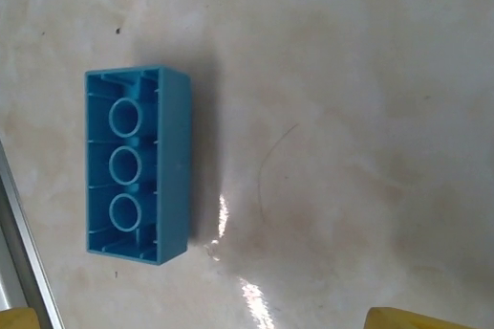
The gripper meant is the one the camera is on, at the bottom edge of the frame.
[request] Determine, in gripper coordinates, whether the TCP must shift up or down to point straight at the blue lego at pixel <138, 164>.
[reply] up
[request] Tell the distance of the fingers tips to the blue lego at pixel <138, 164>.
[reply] 2.2 inches
